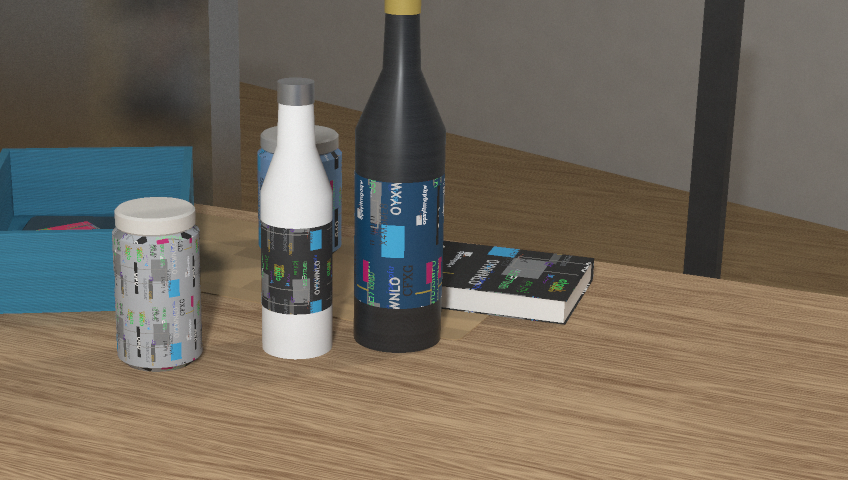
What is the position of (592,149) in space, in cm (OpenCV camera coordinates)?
(57.9, -31.1, 513.2)

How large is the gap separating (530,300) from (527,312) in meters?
0.012

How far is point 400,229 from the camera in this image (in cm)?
123.4

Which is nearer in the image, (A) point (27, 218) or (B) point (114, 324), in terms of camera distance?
(B) point (114, 324)

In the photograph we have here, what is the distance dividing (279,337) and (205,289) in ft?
0.595

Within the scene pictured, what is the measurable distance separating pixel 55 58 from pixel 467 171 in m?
2.290

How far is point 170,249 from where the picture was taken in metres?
1.187

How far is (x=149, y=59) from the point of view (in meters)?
2.882

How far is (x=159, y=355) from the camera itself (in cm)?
121.1

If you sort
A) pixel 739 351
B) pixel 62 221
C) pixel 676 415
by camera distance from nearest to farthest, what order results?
1. pixel 676 415
2. pixel 739 351
3. pixel 62 221

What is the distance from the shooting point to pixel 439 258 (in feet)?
4.154

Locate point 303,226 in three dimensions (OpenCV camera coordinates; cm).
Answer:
(-9.8, -1.1, 121.8)

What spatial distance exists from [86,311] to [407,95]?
1.204ft

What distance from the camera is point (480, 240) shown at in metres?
4.355

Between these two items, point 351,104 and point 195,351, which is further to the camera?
point 351,104

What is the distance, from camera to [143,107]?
2.918 m

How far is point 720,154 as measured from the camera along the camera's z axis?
296.0 centimetres

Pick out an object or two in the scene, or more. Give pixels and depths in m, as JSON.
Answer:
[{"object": "book", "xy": [513, 282], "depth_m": 1.376}, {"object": "bottle", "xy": [296, 233], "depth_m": 1.219}]
